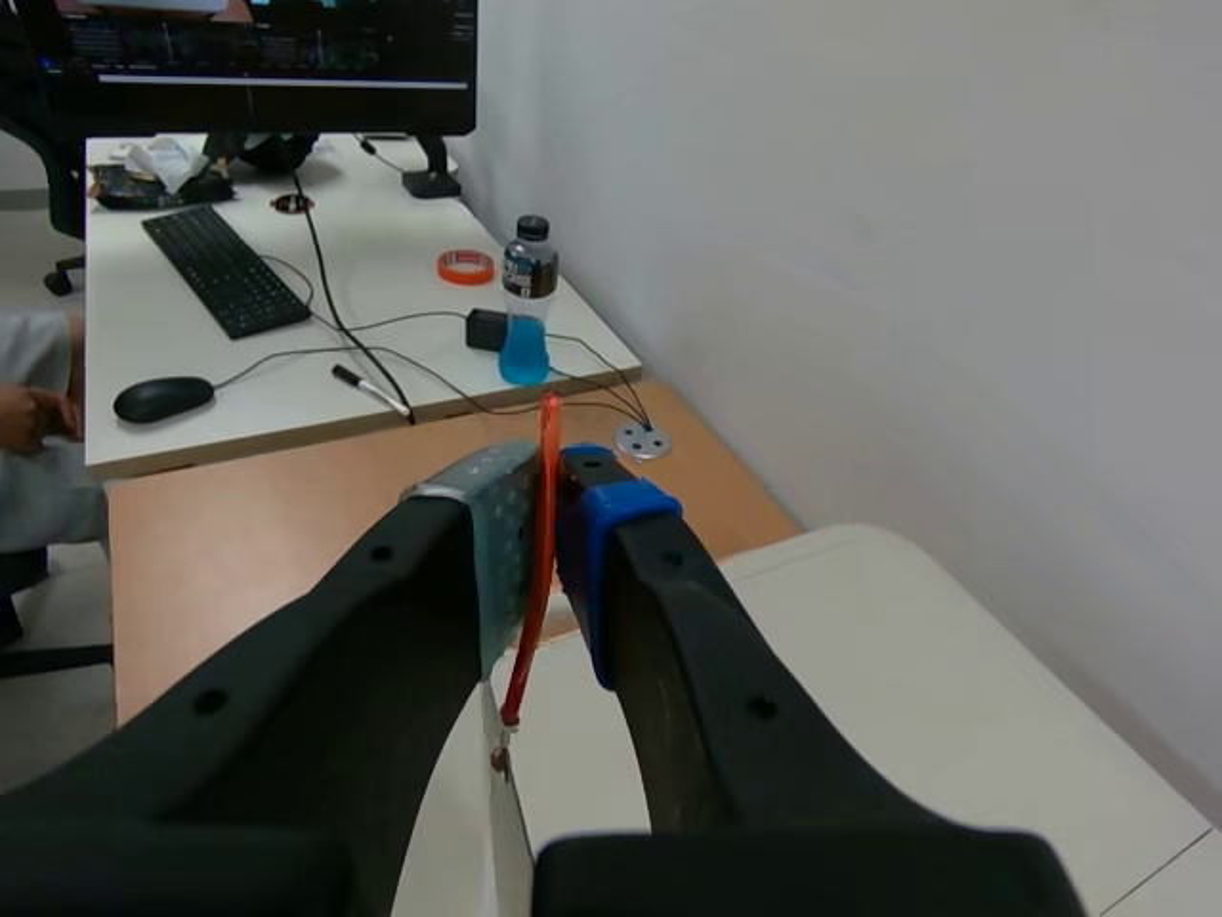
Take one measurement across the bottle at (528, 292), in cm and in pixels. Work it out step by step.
True size ≈ 22.3 cm
Endpoints: (520, 385), (535, 217)
Size in pixels = √((535 - 520)² + (385 - 217)²) = 169 px
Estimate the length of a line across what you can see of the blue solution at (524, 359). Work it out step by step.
True size ≈ 9.1 cm
Endpoints: (524, 316), (524, 384)
Size in pixels = 384 - 316 = 68 px
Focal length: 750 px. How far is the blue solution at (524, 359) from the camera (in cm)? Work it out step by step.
Distance = focal length × true size / size in pixels = 750 × 9.1 / 68 = 100.4 cm
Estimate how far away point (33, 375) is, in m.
1.211
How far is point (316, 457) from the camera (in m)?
0.855
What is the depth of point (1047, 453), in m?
0.598
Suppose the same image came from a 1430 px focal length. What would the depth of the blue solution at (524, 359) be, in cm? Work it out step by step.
Distance = focal length × true size / size in pixels = 1430 × 9.1 / 68 = 191.4 cm
